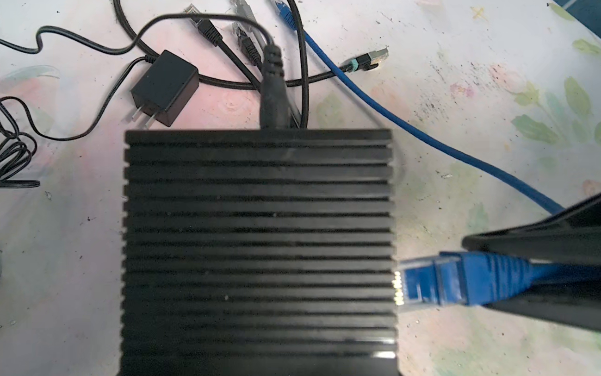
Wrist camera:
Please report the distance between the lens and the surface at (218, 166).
About 7.2 cm.
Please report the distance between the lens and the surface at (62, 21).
About 26.6 cm.
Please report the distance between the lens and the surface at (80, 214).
About 21.7 cm.
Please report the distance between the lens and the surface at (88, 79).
About 25.4 cm.
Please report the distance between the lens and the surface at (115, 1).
About 28.3 cm.
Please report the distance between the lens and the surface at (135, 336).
About 6.7 cm.
